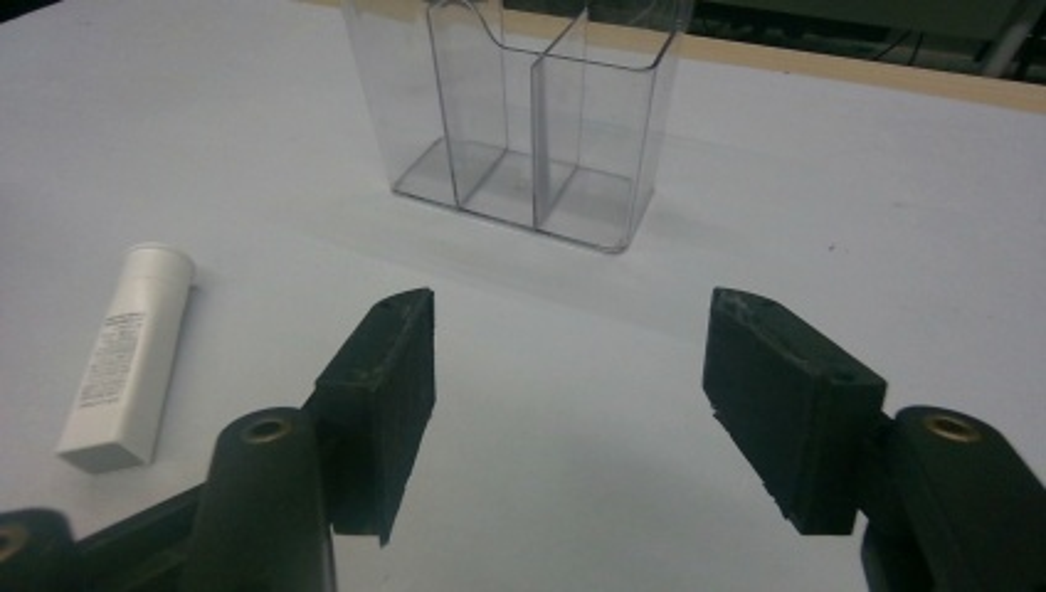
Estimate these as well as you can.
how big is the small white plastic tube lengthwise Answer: 3.4 inches
